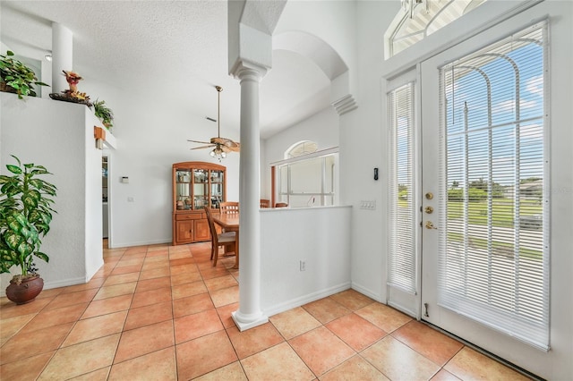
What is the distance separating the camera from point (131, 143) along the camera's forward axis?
15.8ft

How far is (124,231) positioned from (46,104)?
2.92m

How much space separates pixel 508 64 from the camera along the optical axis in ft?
4.84

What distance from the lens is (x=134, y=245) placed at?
480 cm

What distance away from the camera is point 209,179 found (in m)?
5.35

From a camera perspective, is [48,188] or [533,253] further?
[48,188]

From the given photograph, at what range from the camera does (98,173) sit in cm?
349

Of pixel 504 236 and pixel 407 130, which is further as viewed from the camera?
pixel 407 130

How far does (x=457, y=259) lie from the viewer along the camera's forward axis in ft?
5.71

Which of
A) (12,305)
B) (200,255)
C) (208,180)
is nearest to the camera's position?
(12,305)

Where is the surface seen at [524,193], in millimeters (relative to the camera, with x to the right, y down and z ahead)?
(1566, 21, 1417)

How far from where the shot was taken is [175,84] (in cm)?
407

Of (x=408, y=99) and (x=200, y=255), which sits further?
(x=200, y=255)

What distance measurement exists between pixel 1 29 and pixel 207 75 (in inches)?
101

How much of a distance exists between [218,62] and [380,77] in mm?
2377

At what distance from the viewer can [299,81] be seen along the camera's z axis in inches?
140

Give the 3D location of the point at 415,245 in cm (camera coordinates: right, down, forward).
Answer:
(121, 52, 202)

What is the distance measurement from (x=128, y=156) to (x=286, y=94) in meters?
3.78

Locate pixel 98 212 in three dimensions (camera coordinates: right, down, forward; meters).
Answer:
(-3.01, 0.35, 3.45)

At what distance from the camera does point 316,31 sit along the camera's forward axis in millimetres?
2223

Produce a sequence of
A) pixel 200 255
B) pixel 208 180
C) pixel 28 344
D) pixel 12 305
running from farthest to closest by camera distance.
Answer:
1. pixel 208 180
2. pixel 200 255
3. pixel 12 305
4. pixel 28 344

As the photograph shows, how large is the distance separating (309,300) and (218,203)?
12.5 feet

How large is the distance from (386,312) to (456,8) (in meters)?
2.81
